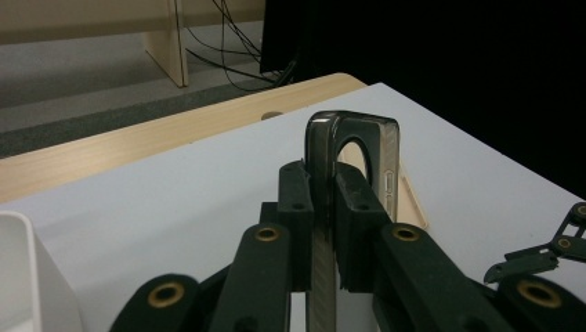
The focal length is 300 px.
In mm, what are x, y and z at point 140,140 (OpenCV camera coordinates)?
(-208, -35, 407)

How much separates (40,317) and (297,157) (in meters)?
0.296

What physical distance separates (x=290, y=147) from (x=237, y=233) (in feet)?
0.503

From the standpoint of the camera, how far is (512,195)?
15.51 inches

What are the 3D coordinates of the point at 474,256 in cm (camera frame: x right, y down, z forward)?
(19.5, 9.7, 31.9)

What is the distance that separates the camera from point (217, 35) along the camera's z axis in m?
2.236

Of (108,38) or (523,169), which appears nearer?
(523,169)

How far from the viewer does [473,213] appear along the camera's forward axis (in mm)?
364

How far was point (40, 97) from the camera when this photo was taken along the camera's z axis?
148.0 cm

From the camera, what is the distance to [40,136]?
4.203 feet

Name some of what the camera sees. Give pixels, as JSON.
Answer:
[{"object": "dark phone case", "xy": [353, 157]}]

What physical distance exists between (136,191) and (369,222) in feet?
0.991

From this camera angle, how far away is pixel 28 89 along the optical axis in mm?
1518

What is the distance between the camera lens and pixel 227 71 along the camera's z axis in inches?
75.19

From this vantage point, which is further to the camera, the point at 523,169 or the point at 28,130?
the point at 28,130

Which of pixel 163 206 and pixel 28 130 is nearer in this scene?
pixel 163 206

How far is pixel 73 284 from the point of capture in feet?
0.781

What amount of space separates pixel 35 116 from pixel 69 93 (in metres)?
0.226
